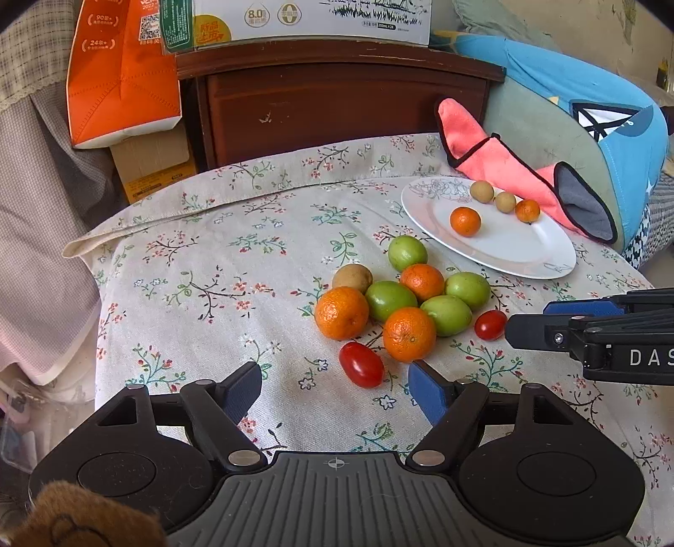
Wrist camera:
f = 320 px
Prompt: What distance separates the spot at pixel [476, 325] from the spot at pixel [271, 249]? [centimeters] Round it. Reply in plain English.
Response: The real-world distance between the spot at pixel [476, 325] and the spot at pixel [271, 249] is approximately 17 cm.

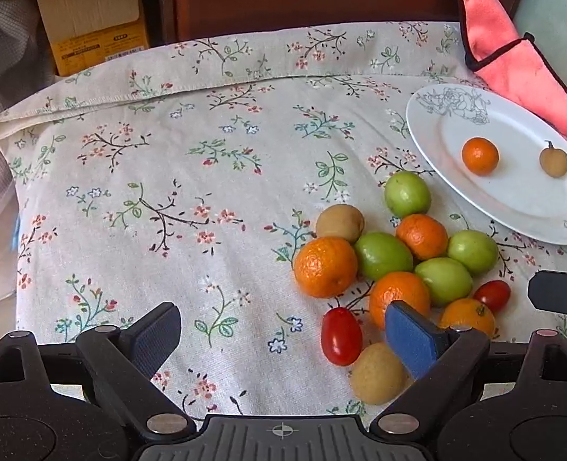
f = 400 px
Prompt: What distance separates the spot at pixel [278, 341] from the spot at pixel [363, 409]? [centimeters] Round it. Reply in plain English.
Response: The real-world distance between the spot at pixel [278, 341] and the spot at pixel [363, 409] is approximately 6 cm.

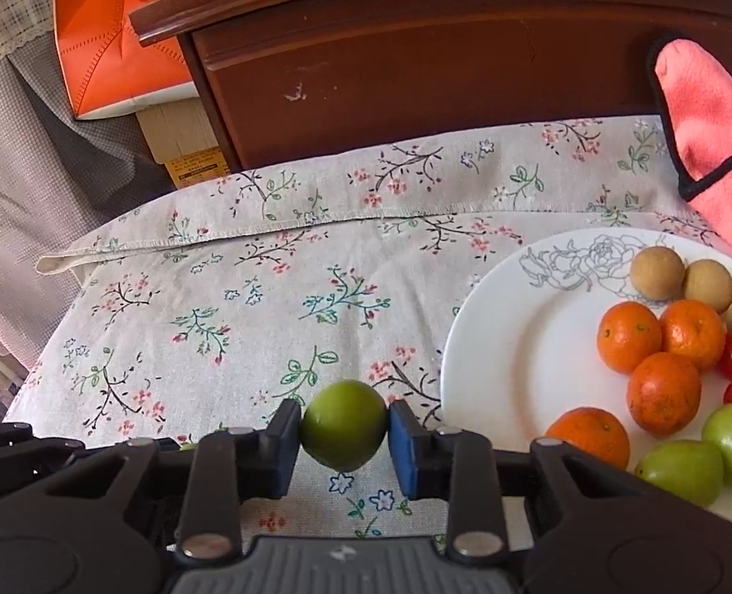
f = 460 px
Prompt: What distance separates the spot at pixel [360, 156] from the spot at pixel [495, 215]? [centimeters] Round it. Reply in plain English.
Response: The real-world distance between the spot at pixel [360, 156] and the spot at pixel [495, 215] is approximately 9 cm.

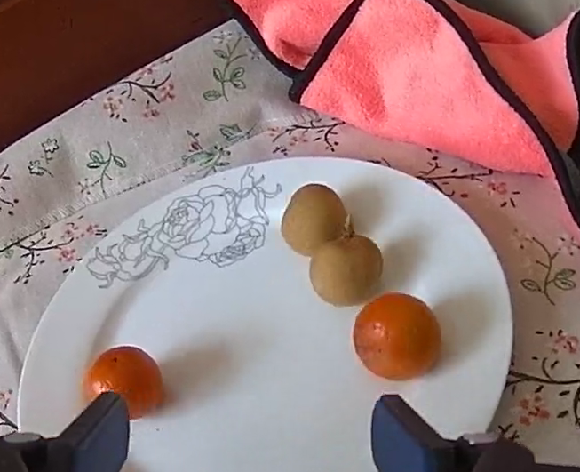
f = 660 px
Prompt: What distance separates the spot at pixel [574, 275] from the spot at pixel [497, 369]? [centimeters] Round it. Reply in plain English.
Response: The real-world distance between the spot at pixel [574, 275] and the spot at pixel [497, 369] is approximately 6 cm.

